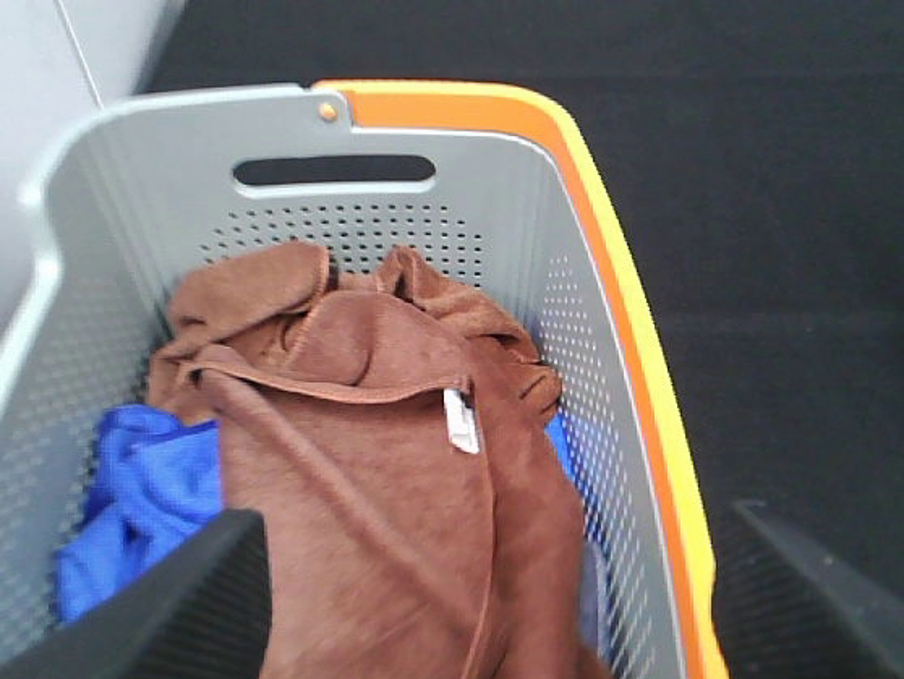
[request] If the image is split into two equal columns numbered 0 and 1 from the right, which holds the blue cloth near (128,486), column 0 or column 1?
[reply] Column 1
[request] Assuming grippers parked at each side edge of the image and the closer one picks things up, will the right gripper pick up the grey perforated plastic basket near (621,405)?
[reply] Yes
